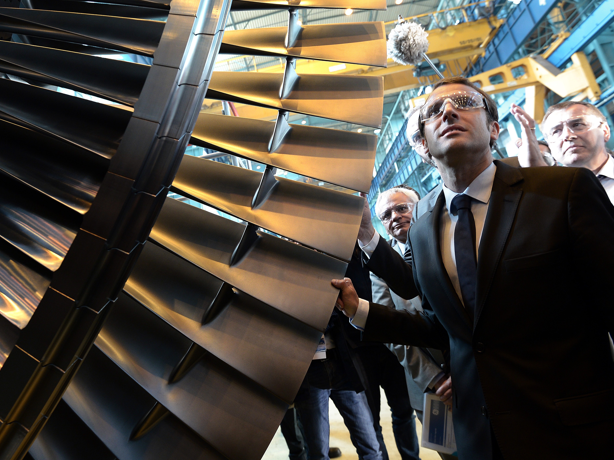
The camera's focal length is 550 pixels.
- I'm curious how long the suit lapel at pixel (496,229) is. No need to be exact.
- 0.4 m
